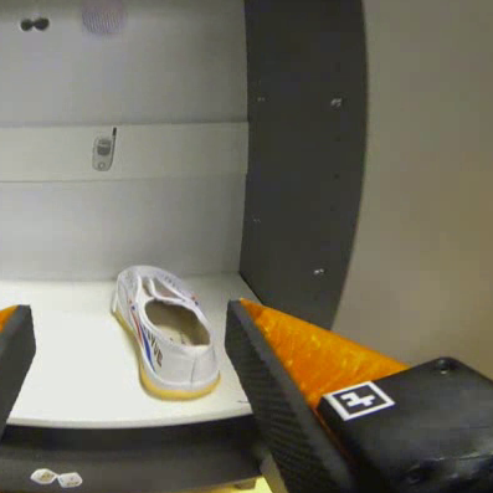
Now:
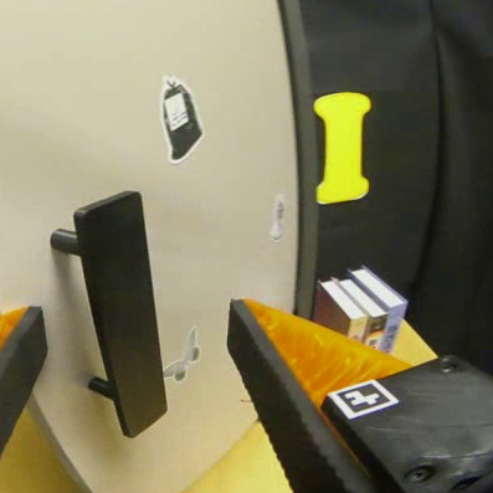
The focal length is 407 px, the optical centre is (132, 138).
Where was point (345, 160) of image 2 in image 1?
hidden
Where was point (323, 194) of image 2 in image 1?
hidden
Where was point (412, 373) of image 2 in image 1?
on the gripper
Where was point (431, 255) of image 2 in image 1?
hidden
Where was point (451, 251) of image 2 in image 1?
hidden
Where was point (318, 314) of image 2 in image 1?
hidden
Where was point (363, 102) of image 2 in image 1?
hidden
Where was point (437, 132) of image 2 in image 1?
hidden
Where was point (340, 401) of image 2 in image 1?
on the gripper
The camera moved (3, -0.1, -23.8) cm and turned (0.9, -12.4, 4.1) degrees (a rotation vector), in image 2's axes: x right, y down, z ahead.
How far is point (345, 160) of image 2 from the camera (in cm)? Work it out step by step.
Match in image 1: hidden, so can't triangulate
Depth ≈ 91.8 cm
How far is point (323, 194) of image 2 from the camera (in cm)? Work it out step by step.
Match in image 1: hidden, so can't triangulate
Depth ≈ 93.2 cm
